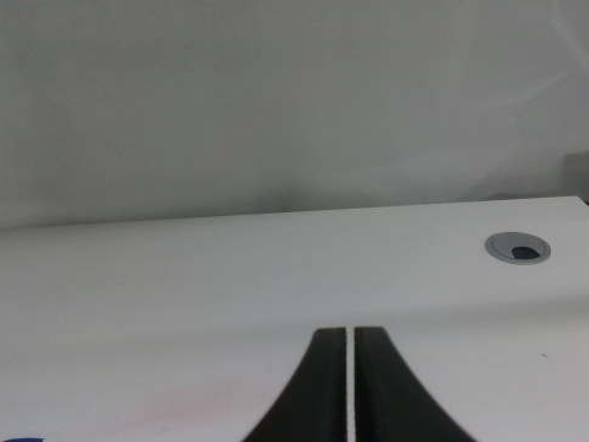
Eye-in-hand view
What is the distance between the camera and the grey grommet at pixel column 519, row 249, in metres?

roughly 0.524 metres

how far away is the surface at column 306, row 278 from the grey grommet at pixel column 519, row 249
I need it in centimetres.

roughly 20.8 centimetres

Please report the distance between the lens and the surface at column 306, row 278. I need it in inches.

roughly 19.8 inches

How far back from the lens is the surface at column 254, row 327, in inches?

roughly 17.5 inches

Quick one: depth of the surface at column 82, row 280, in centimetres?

roughly 52.3 centimetres

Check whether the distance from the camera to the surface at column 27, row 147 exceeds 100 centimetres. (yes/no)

no

